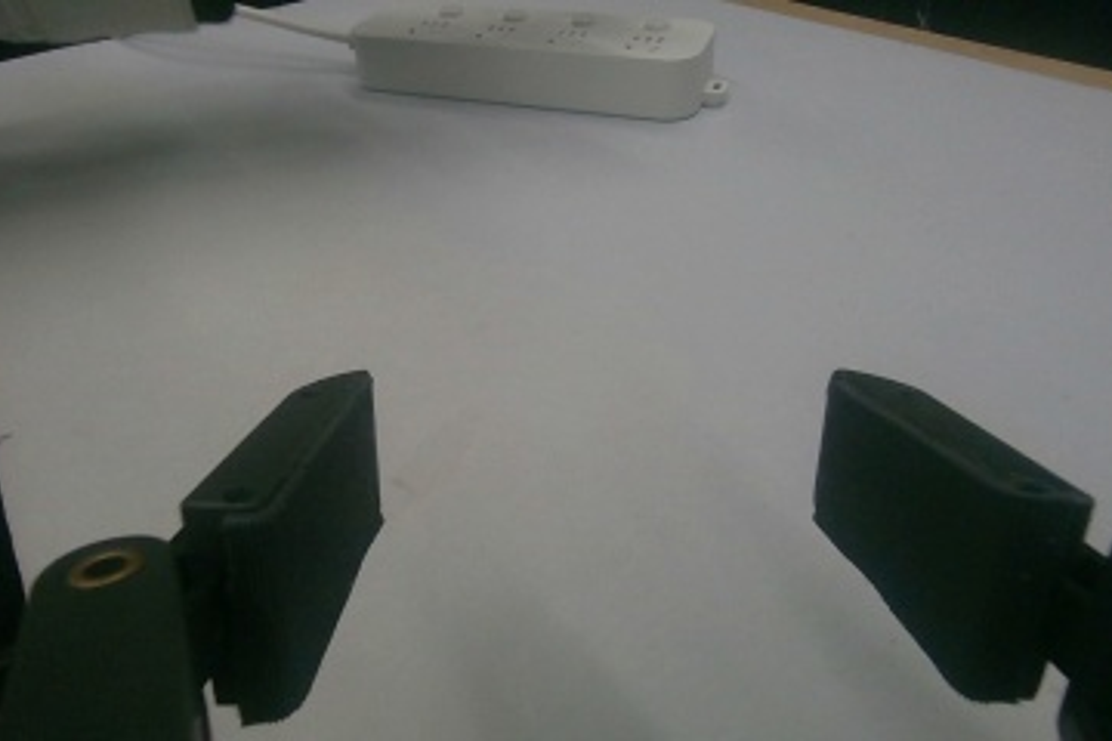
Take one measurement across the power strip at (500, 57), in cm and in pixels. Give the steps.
Actual size ≈ 20.1 cm
Edge pixels: (352, 47), (713, 72)
Size in pixels = √((713 - 352)² + (72 - 47)²) = 362 px
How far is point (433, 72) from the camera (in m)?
0.373
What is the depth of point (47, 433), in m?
0.198
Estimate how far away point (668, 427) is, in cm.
19.3
